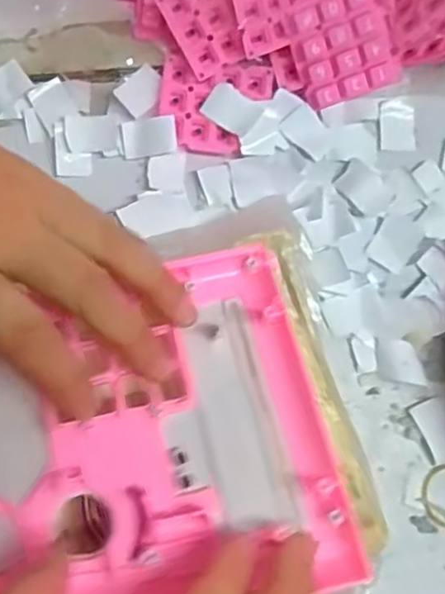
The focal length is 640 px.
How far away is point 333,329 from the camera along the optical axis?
0.348 meters

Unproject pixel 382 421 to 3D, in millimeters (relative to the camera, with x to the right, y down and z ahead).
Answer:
(77, 60, 351)

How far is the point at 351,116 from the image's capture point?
0.368 meters

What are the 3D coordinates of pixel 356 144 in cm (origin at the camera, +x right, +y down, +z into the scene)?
(7.3, -8.8, 36.7)

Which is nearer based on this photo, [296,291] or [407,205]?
[296,291]

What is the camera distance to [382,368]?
350 mm

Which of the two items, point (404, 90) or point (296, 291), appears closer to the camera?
point (296, 291)

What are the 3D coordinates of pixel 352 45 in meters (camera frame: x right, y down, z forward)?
(0.068, -0.134, 0.338)

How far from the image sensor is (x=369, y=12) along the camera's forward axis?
0.331 m

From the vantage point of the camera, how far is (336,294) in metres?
0.349

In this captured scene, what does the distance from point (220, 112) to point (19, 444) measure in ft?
0.653

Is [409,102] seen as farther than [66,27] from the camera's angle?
Yes

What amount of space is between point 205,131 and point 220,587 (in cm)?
22.0

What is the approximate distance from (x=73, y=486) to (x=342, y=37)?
0.256 meters

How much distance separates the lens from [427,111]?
37.8 centimetres

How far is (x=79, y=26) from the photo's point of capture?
1.123 feet

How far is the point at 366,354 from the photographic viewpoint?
0.351 m

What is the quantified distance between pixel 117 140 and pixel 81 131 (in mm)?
21

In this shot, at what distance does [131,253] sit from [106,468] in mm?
86

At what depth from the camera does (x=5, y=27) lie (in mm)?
336

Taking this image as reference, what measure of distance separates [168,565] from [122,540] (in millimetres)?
19
